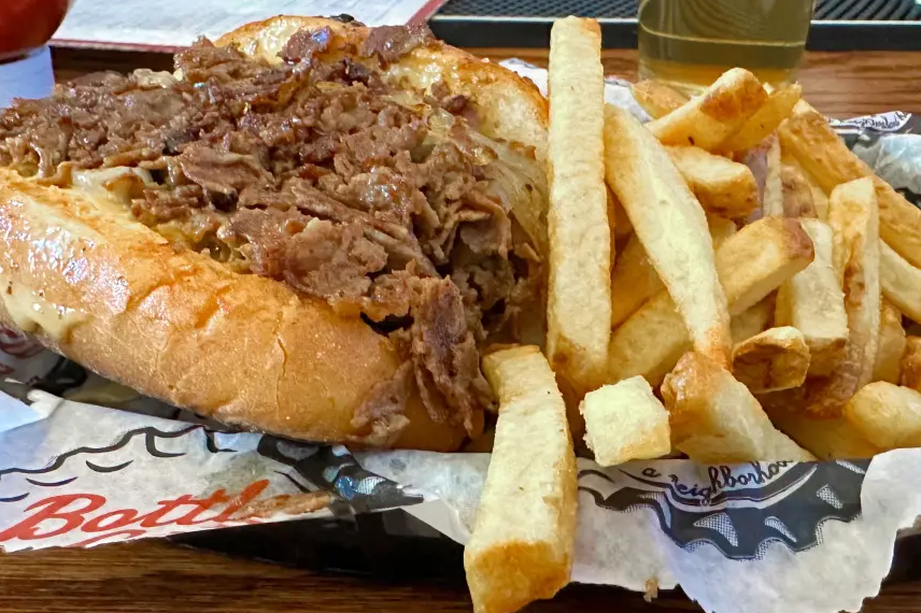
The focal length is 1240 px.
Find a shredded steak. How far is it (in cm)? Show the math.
Pixel: (310, 191)
Edges: (62, 84), (529, 299)
Size in the image = √((529 - 62)² + (299 - 84)²) = 514 px
True size ≈ 10.7 cm
Depth = focal length · true size / size in the image = 1240 · 10.7 / 514 = 25.8 cm
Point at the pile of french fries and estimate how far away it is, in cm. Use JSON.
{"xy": [738, 312], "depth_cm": 24.6}
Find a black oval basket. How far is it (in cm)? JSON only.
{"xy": [441, 556], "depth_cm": 21.1}
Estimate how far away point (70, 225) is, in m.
0.25
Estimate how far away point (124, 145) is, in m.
0.27
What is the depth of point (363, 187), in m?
0.25
